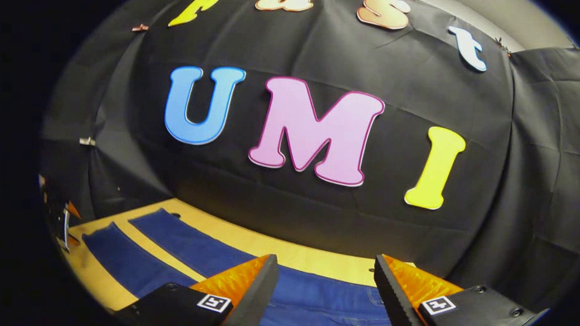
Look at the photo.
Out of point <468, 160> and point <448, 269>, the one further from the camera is point <448, 269>.
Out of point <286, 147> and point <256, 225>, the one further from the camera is point <256, 225>.
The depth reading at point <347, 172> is 54.4 cm.
